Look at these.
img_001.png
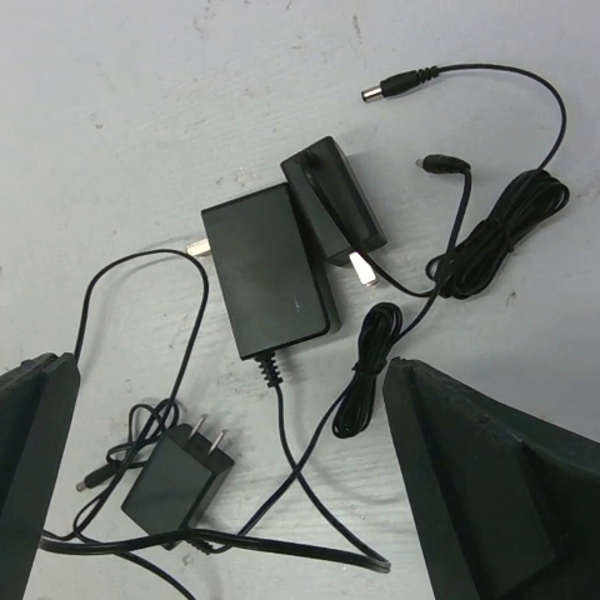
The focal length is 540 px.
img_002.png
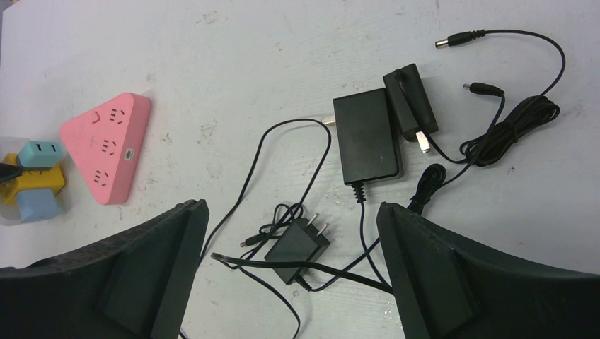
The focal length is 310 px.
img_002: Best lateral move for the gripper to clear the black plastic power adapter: left.
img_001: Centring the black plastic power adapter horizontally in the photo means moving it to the right.
